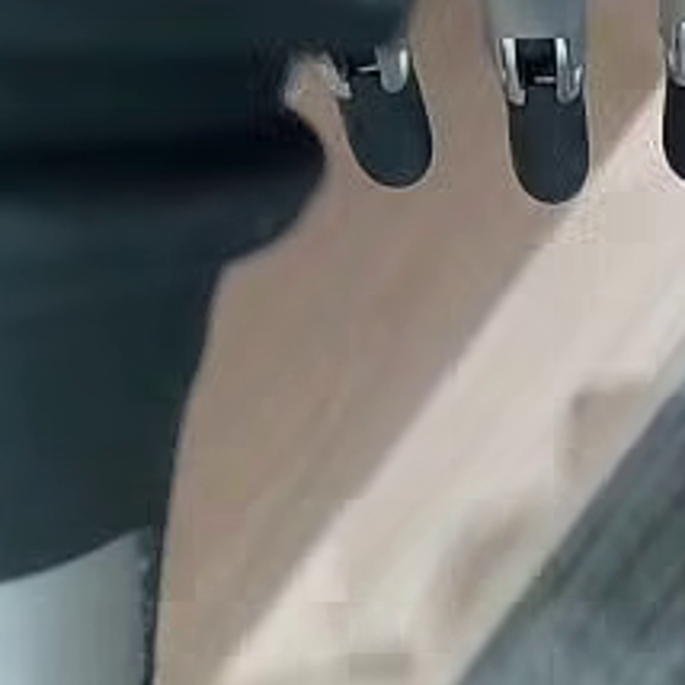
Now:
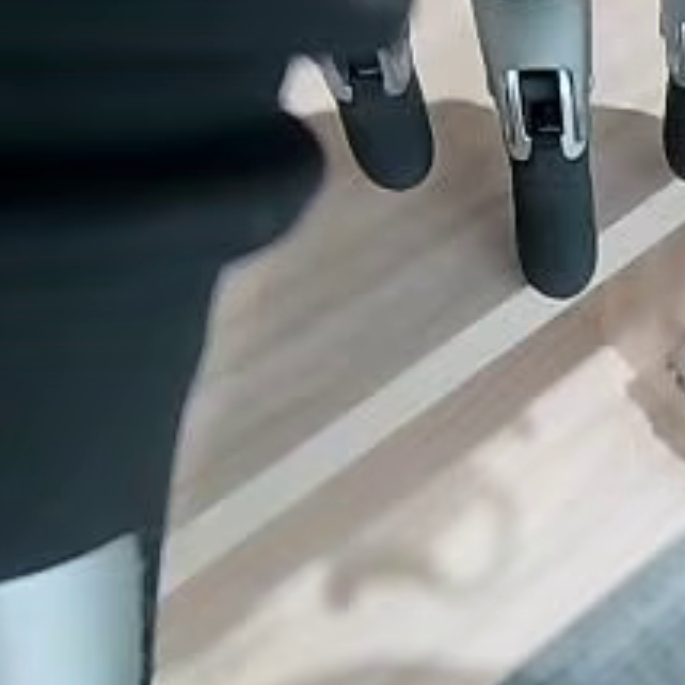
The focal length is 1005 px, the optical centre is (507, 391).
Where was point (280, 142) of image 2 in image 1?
on the gripper
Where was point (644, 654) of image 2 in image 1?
out of view
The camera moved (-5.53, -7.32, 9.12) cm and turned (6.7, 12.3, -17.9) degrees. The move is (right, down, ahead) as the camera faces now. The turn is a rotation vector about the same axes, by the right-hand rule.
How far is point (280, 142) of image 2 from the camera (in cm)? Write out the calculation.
Match in image 1: it moves with the camera, so can't triangulate
Depth by eye ≈ 6.2 cm
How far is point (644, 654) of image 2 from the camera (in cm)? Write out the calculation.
Match in image 1: out of view, so can't triangulate
Depth by eye ≈ 59.2 cm
